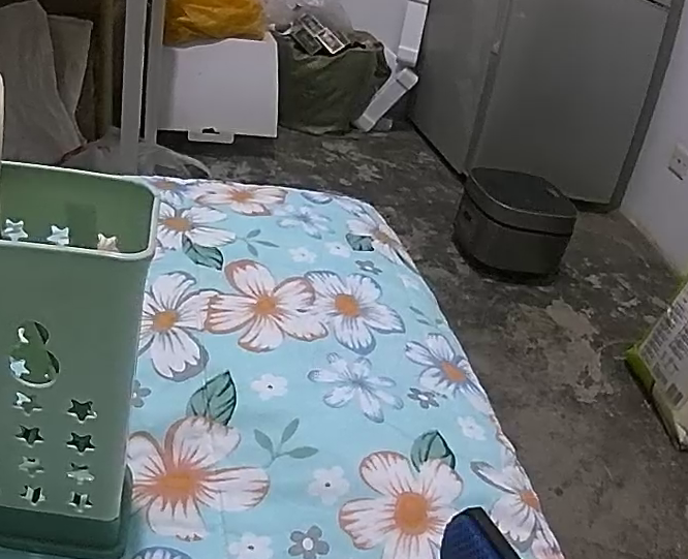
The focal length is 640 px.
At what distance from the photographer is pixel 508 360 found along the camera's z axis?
1.282m

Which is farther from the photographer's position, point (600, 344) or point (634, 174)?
point (634, 174)

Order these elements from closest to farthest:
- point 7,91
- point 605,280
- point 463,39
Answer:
1. point 7,91
2. point 605,280
3. point 463,39

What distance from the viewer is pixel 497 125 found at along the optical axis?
74.17 inches

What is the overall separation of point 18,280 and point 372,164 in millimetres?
1855

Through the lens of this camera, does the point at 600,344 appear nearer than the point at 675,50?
Yes

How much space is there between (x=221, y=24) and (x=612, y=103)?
4.119 ft

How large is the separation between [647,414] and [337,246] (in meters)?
1.094

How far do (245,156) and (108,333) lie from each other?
1.689m

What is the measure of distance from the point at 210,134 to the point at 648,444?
1.373 metres

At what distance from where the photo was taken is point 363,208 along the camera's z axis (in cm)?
51.7

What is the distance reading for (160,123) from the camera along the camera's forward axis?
5.544ft

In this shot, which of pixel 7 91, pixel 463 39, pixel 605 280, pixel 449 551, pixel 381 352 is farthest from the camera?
pixel 463 39

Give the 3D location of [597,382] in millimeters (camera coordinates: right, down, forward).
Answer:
(561, 204, 1294)

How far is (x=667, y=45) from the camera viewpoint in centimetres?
185.8

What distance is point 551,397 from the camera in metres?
1.213

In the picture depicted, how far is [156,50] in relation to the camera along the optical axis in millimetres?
1596

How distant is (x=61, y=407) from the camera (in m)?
0.182

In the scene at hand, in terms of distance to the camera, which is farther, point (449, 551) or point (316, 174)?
point (316, 174)

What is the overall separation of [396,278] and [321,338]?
0.311ft

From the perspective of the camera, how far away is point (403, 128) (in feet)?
7.557

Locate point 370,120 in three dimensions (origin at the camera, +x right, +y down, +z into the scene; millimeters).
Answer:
(107, -546, 2162)

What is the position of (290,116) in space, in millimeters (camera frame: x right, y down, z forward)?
(-154, -522, 1991)
